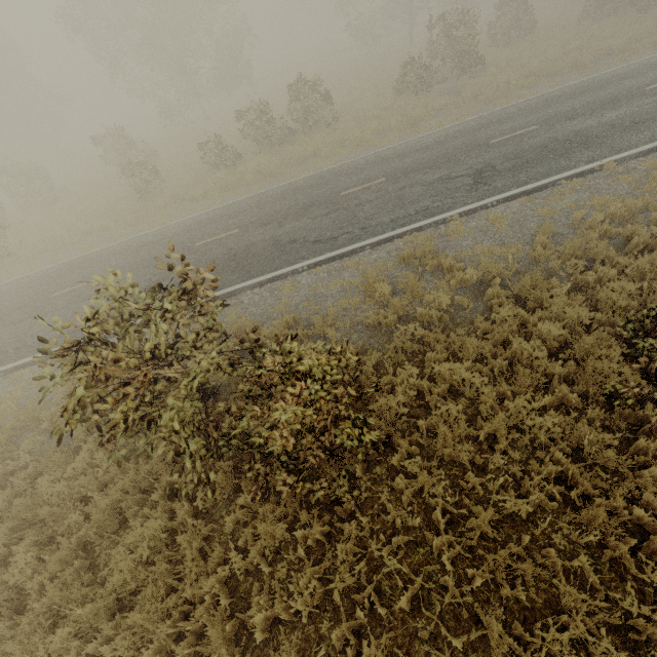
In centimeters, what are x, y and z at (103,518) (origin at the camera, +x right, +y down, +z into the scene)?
(-389, 329, 567)

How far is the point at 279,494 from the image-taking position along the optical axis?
5.54 m

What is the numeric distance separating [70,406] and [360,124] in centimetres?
1843

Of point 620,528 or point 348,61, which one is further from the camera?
point 348,61

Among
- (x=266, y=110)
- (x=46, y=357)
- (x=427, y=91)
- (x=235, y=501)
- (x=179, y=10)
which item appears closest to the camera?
(x=235, y=501)

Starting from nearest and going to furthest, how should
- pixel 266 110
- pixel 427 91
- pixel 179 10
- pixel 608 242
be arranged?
pixel 608 242
pixel 266 110
pixel 427 91
pixel 179 10

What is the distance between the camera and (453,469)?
512 cm

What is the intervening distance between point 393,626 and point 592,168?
12.0 m

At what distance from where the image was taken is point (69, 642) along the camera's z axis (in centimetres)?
448

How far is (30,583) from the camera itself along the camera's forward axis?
5211 mm

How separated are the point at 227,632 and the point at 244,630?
0.91ft

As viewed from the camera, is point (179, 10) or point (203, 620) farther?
point (179, 10)

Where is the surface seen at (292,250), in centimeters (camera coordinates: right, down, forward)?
(-115, -246, 1041)

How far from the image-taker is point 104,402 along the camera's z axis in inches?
207

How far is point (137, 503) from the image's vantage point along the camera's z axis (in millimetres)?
5953

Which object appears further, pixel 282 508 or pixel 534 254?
pixel 534 254

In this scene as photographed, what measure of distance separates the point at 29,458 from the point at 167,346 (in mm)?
6095

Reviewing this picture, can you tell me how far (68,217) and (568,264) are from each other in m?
26.4

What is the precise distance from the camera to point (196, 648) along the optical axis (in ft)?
13.2

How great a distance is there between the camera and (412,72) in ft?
62.8

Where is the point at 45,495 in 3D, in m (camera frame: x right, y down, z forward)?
(-5.16, 3.04, 5.99)

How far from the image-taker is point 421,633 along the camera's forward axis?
3.72 meters
